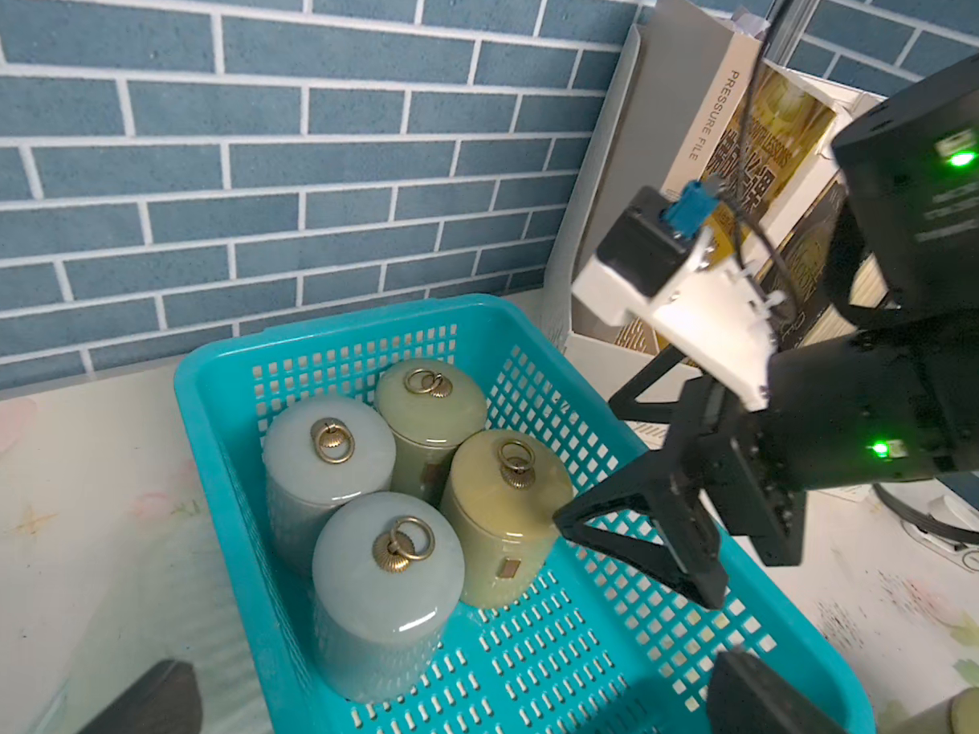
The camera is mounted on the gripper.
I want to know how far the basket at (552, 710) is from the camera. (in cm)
33.2
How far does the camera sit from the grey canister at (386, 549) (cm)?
27.8
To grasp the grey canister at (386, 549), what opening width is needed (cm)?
7.2
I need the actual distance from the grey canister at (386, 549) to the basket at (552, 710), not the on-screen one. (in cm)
15.6
